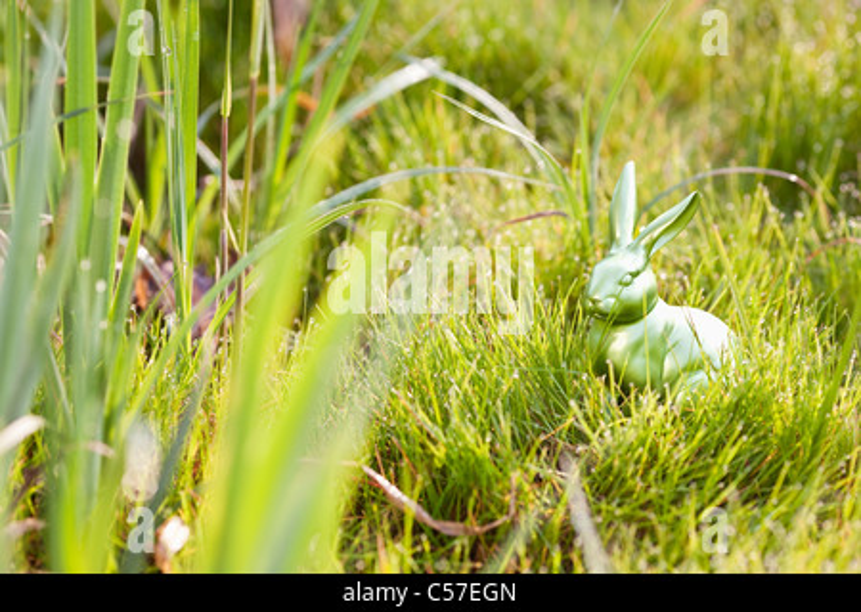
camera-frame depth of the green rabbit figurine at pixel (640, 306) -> 601 mm
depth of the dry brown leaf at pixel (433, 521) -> 544 mm
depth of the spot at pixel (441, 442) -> 574 mm
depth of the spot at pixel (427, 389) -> 609 mm
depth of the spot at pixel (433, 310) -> 649 mm
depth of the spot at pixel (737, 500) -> 573 mm
